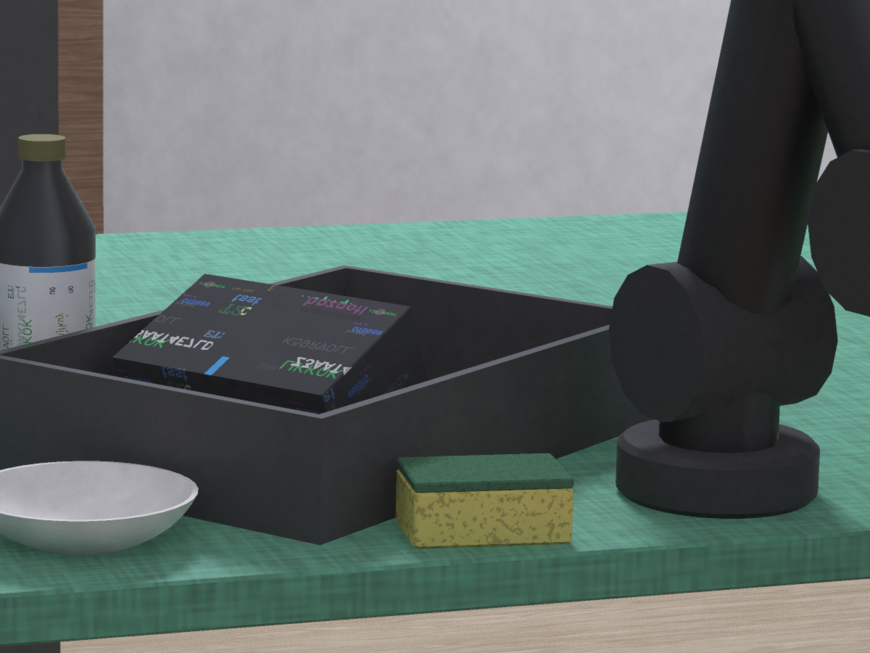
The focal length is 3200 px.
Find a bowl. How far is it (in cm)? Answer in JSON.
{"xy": [90, 500], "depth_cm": 188.9}
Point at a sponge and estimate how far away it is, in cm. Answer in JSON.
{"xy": [484, 500], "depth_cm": 184.1}
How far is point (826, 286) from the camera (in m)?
1.849
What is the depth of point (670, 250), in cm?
276.8
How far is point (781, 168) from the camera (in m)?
1.873
